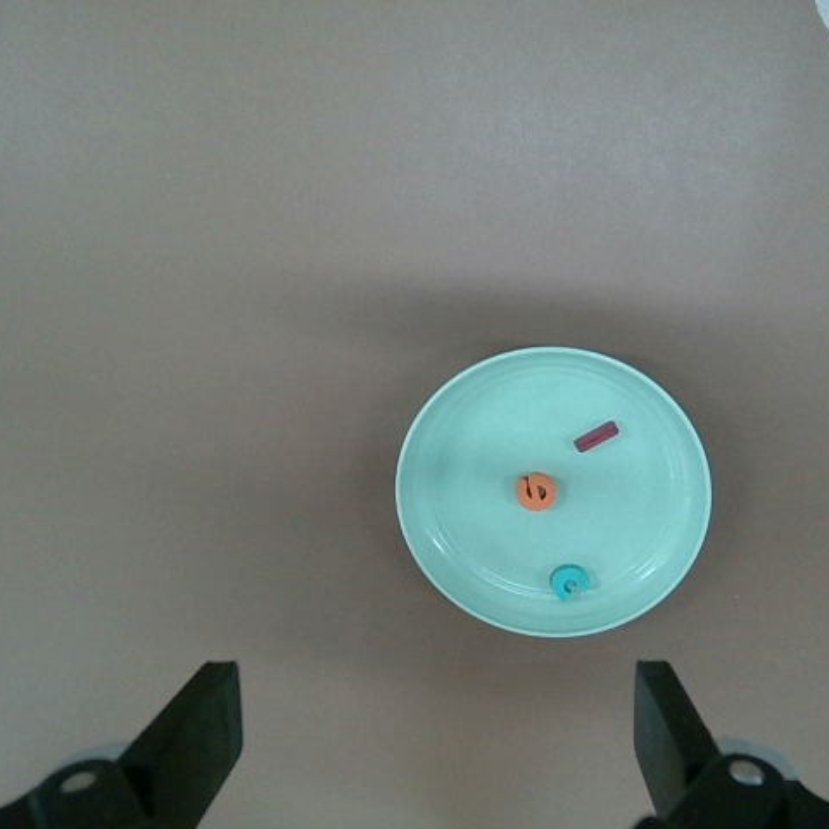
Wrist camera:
For the fingertips to be even with the dark red bar @ <608, 430>, the arm must advance 0.259 meters.
The lateral move that lines the hand up with the dark red bar @ <608, 430> is 0.089 meters right.
